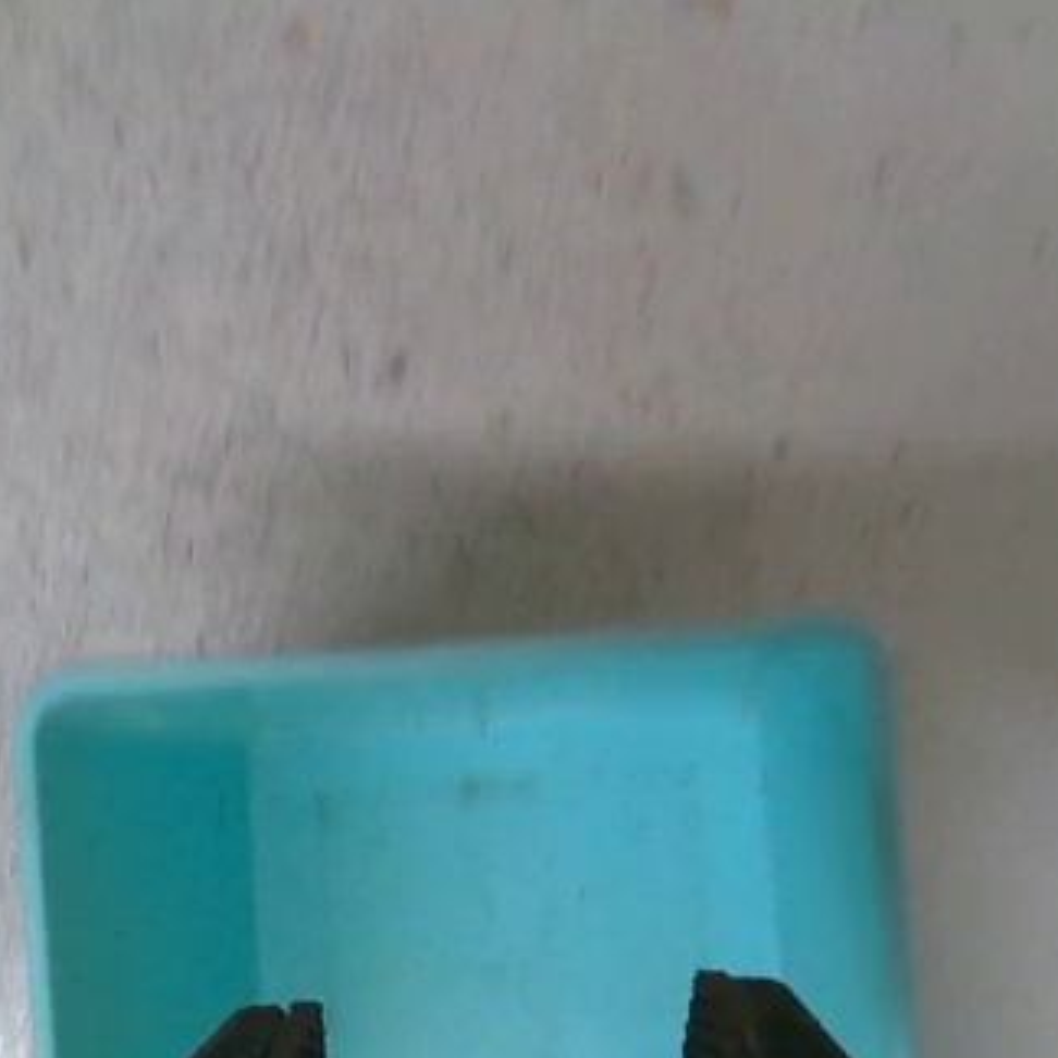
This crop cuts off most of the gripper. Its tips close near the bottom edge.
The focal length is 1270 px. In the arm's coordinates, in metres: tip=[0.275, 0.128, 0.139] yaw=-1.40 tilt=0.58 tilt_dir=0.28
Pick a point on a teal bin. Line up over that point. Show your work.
Teal bin: at (484, 847)
Spot straight below the gripper: (544, 881)
Offset right in the picture ≈ -0.010 m
Offset up in the picture ≈ 0.006 m
Picture right, in the arm's axes = (cos(yaw), sin(yaw)) = (cos(-1.40), sin(-1.40)) = (0.170, -0.985)
Picture up, in the arm's axes = (-sin(yaw), cos(yaw)) = (0.985, 0.170)
Move = offset right × picture right + offset up × picture up = -0.010 × (0.170, -0.985) + 0.006 × (0.985, 0.170) = (0.004, 0.011) m
New position = tip + move = (0.275, 0.128) + (0.004, 0.011) = (0.279, 0.139) m
Length of the move = √(0.004² + 0.011²) = 0.012 m
Lined up before moving (within 0.02 m)? 0.012 < 0.02, so yes
